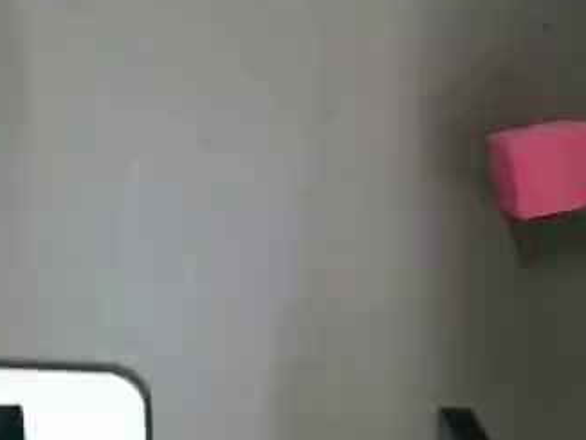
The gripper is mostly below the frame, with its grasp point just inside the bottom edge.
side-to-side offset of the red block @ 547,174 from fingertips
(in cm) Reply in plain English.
To be in line with the red block @ 547,174, the fingertips should slide 20.5 centimetres to the right.
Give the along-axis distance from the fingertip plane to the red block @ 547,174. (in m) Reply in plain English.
The remaining forward travel before the fingers are even with the red block @ 547,174 is 0.366 metres.
